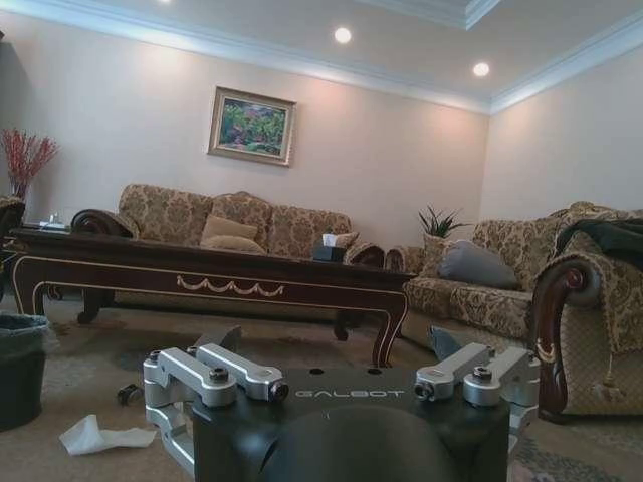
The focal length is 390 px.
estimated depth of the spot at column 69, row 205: 3.496m
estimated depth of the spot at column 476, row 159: 4.442m
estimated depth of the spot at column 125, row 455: 0.972m
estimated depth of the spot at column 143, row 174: 3.649m
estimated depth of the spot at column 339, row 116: 4.075m
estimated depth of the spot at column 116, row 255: 1.600m
